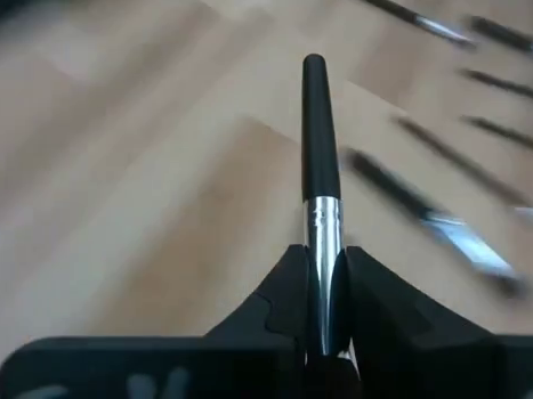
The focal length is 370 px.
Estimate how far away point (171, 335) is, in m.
0.16
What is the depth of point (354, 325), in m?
0.09
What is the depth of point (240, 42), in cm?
25.6
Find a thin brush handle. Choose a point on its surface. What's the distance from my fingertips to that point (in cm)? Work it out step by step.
Where the fingertips would meet: pixel (325, 258), depth ≈ 10.9 cm
Thin brush handle: pixel (513, 197), depth ≈ 25.0 cm
Forward = object depth - fingertip depth = 25.0 - 10.9 = 14.1 cm
Right of the fingertips ≈ 14.1 cm
Down from the fingertips ≈ -1.7 cm
Distance = √(forward² + right² + down²) = √(14.1² + 14.1² + (-1.7)²) = 20.0 cm
